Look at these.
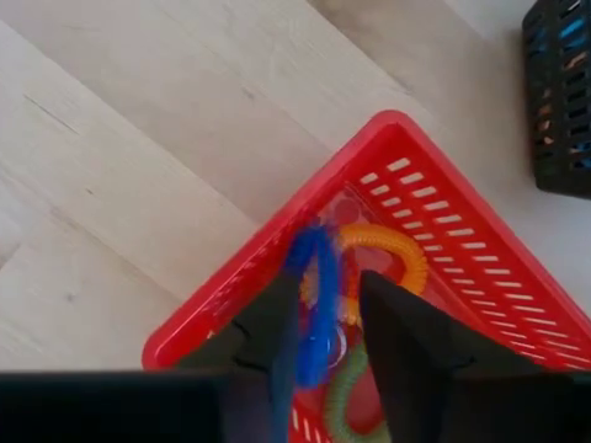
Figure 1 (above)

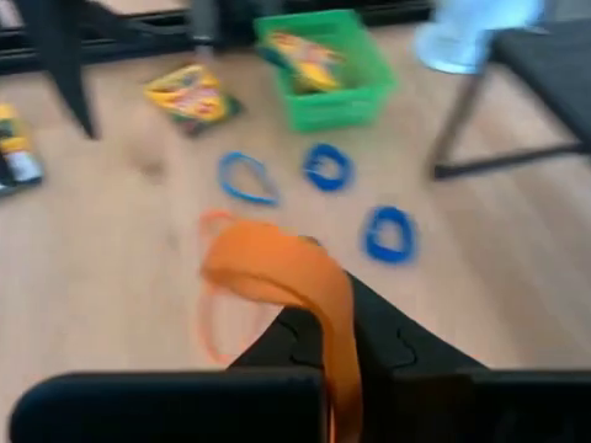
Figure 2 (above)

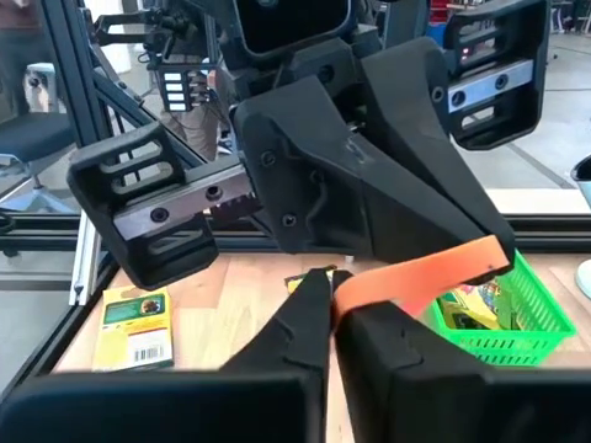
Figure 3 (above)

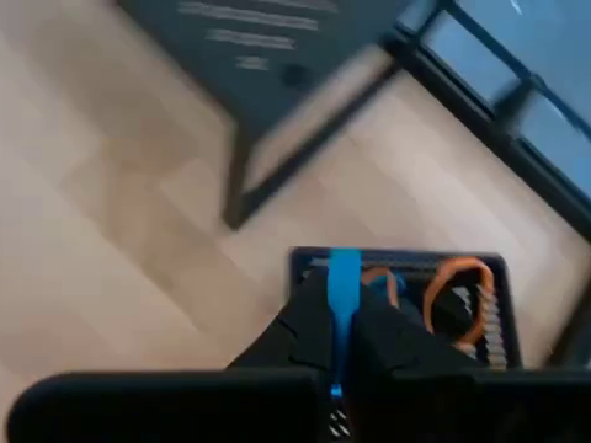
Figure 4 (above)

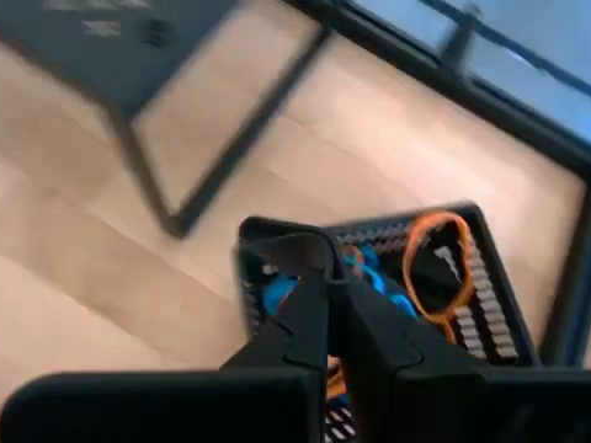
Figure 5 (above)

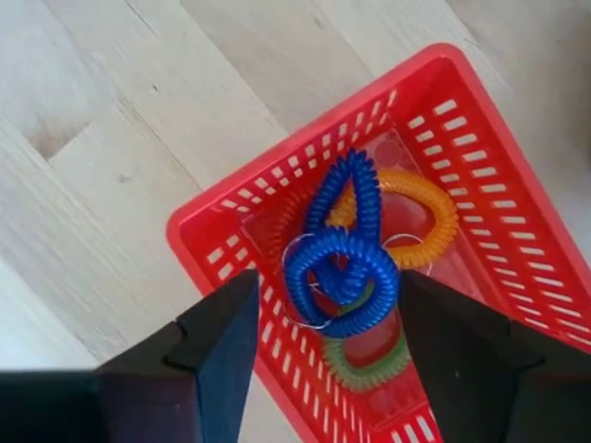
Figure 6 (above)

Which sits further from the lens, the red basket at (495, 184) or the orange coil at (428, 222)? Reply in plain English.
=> My answer is the orange coil.
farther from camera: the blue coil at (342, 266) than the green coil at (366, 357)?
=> no
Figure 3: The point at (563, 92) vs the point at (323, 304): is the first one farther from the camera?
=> yes
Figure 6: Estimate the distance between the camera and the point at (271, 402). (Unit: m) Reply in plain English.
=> Depth: 0.194 metres.
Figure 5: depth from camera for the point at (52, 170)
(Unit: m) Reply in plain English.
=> Somewhere near 0.262 metres.
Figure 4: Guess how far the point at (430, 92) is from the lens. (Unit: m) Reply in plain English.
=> It's roughly 0.374 metres from the lens.
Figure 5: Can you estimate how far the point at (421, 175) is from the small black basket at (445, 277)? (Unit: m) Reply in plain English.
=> That's roughly 0.092 metres.
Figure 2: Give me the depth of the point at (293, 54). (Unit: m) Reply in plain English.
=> Close to 0.408 metres.
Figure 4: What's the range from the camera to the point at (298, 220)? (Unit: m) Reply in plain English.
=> It's roughly 0.307 metres from the lens.
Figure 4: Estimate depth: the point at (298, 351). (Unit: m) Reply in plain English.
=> 0.063 metres or so.
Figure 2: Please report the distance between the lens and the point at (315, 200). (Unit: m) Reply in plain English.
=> It's 0.382 metres away.
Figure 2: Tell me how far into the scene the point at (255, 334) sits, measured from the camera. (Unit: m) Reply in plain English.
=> About 0.305 metres.
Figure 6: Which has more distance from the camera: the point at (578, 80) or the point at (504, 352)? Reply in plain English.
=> My answer is the point at (578, 80).
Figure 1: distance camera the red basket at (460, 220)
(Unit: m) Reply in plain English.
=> Roughly 0.144 metres.
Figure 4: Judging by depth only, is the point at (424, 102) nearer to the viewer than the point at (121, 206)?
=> no
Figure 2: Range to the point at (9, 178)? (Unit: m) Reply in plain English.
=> About 0.167 metres.
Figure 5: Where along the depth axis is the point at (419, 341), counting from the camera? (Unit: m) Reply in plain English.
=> About 0.067 metres from the camera.
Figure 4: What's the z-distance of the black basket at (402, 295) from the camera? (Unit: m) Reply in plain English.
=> Roughly 0.269 metres.
